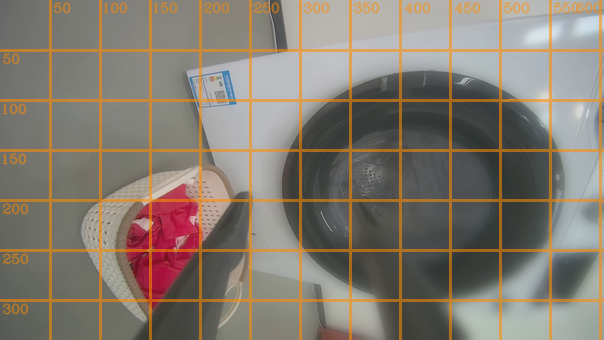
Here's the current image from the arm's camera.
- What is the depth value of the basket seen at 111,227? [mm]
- 283 mm
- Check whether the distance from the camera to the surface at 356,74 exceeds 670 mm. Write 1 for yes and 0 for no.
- 0
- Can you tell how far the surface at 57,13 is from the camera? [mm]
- 288 mm
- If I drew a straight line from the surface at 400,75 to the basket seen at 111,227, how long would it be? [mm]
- 444 mm
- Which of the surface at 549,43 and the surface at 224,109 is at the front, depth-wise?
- the surface at 549,43
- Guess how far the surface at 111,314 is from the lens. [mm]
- 383 mm
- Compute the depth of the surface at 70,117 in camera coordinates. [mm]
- 317 mm
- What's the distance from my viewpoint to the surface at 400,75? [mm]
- 342 mm
